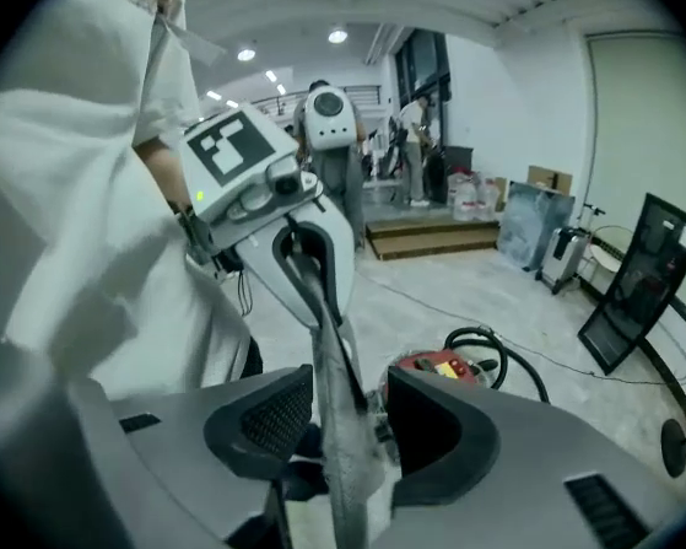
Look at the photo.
(1) Is point <507, 188> nearer the camera than point <426, 151>, or is it the reverse?
Solution: Point <507, 188>
(2) Please give distance of point <507, 188> from point <458, 157>.
Solution: 81 centimeters
(3) Distance from point <463, 175> to point <426, 151>?
Solution: 66 centimeters
(4) Please report the distance between the lens and point <352, 322>.
Solution: 123 centimeters
(5) I need the actual distance from point <410, 264> to point <379, 251>, not the on-screen one.
Solution: 33 centimeters
